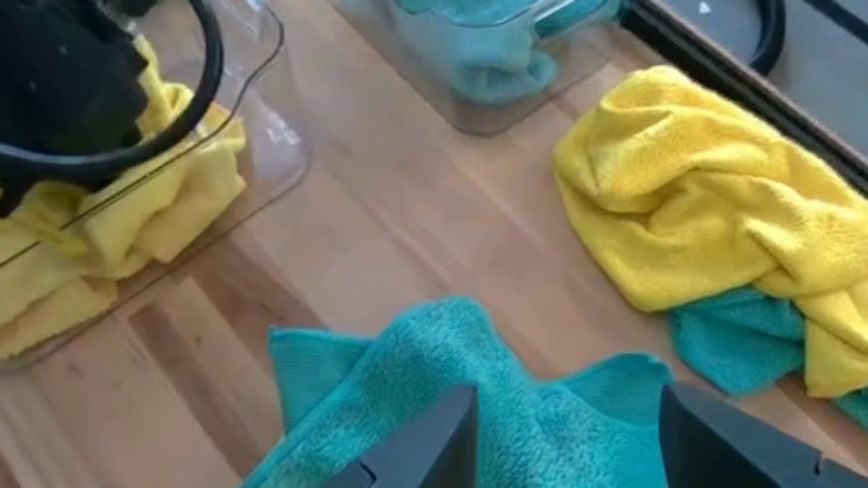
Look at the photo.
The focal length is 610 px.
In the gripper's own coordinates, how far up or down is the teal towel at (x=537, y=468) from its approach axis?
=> Go 120 mm down.
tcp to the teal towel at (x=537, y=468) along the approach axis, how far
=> 148 mm ahead.
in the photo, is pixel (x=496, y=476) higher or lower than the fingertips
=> In the photo, pixel (x=496, y=476) appears lower than the fingertips.
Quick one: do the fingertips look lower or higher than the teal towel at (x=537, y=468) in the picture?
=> In the picture, the fingertips appear higher than the teal towel at (x=537, y=468).
